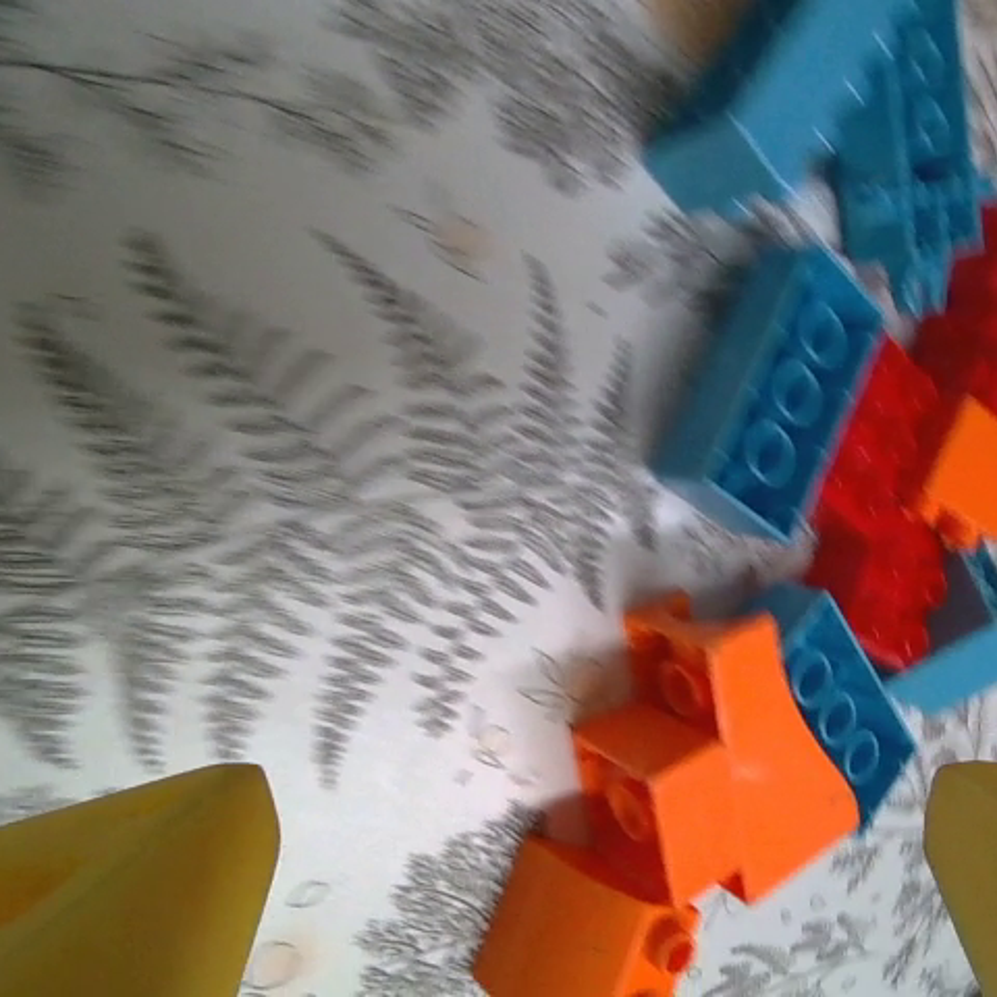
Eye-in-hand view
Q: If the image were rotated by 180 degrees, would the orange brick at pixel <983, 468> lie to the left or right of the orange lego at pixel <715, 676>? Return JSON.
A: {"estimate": "left"}
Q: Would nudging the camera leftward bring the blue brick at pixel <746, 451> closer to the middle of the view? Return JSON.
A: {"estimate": "no"}
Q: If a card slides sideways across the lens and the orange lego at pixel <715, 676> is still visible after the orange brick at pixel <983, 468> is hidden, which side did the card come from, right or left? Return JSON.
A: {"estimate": "right"}
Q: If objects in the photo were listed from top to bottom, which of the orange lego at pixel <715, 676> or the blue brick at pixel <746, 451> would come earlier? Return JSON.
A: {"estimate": "the blue brick"}
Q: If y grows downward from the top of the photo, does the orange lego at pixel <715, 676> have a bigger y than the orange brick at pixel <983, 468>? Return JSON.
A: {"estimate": "yes"}
